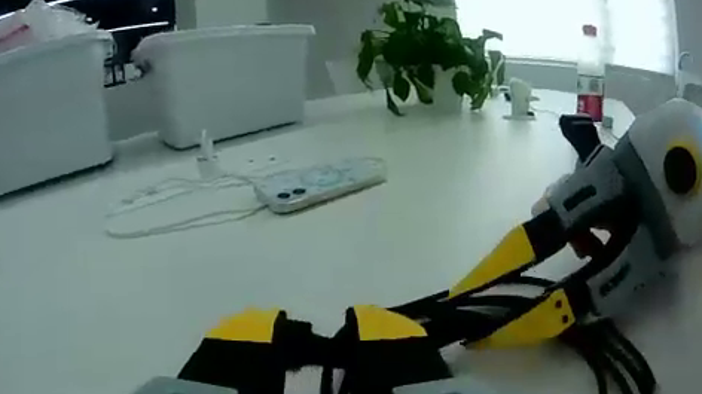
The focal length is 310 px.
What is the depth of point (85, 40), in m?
0.442
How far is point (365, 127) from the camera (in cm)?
69.9
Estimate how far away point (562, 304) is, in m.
0.102
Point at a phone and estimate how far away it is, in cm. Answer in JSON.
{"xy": [321, 186], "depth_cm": 34.2}
